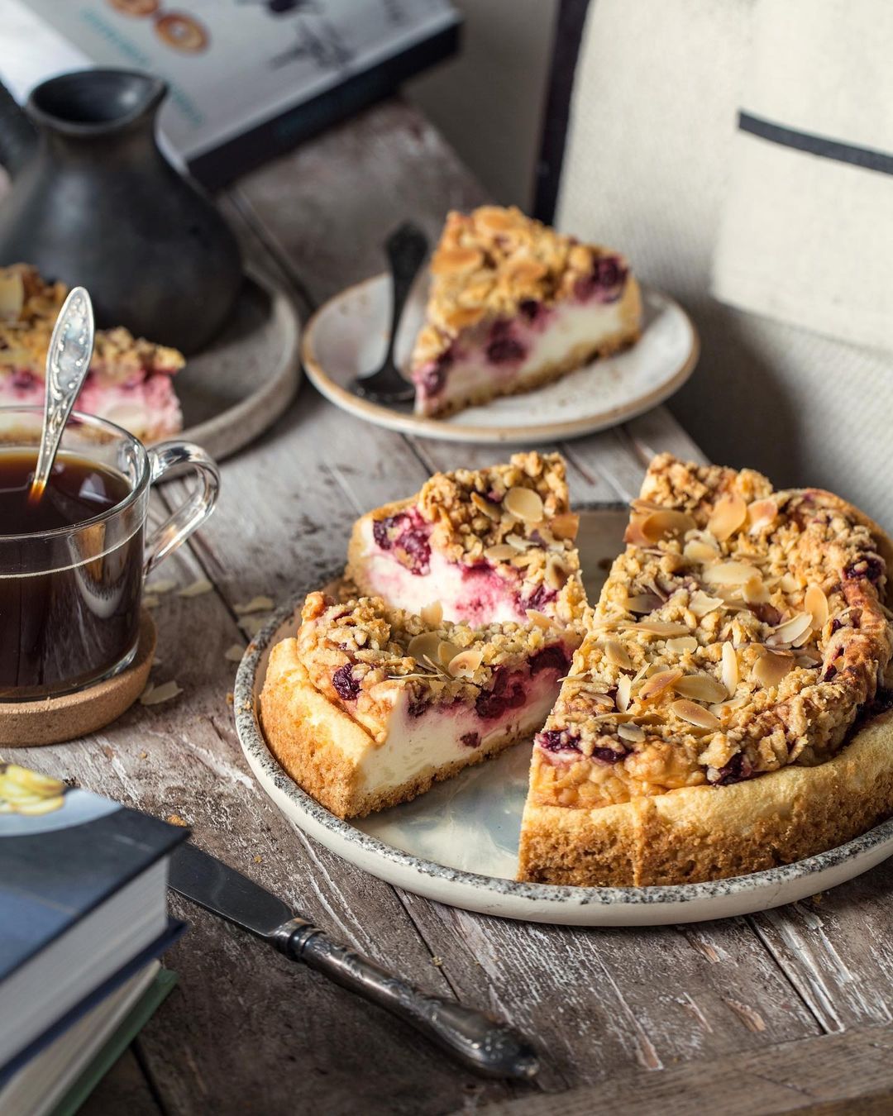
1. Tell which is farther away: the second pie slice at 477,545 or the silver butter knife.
My answer is the second pie slice.
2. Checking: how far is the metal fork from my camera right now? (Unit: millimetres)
That's 1000 millimetres.
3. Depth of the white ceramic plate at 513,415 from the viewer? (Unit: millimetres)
Close to 967 millimetres.
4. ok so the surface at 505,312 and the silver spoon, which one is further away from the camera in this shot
The surface at 505,312 is further.
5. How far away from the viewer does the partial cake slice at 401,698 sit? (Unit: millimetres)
About 700 millimetres from the camera.
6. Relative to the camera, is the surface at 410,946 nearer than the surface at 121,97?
Yep
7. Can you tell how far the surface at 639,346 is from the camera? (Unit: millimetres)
Around 1008 millimetres.
